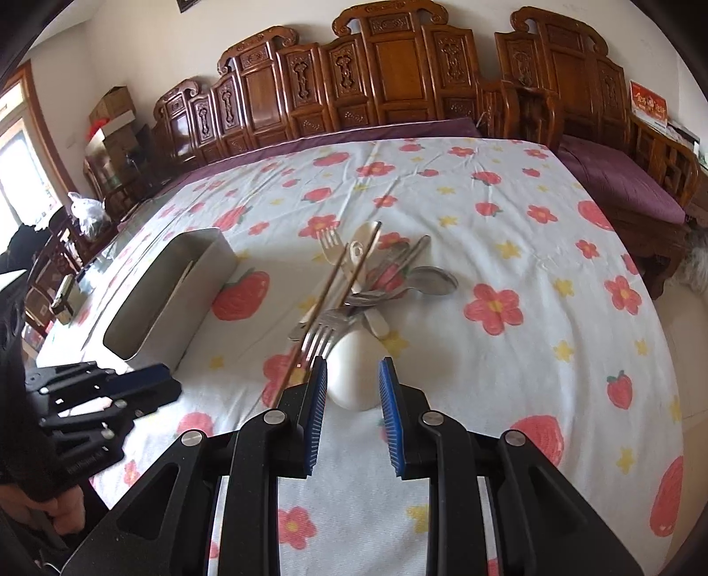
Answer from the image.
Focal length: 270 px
Could you estimate how far the metal fork located at (321, 335) is from the camera?
Options: 21.5 cm | 5.1 cm | 43.9 cm | 10.5 cm
21.5 cm

From where this photo was taken, how far away is the surface at (525, 178)?
Options: 34.9 cm | 22.3 cm
34.9 cm

Find the distance between the white spoon located at (354, 372) and the camera.
Options: 32.8 cm | 18.7 cm
18.7 cm

How far do you reckon the surface at (546, 118) is from the white spoon located at (354, 372)?
Options: 175.8 cm | 84.1 cm
84.1 cm

Which has more distance from the camera: the surface at (466, 342) or the surface at (133, 351)?
Options: the surface at (133, 351) | the surface at (466, 342)
the surface at (133, 351)

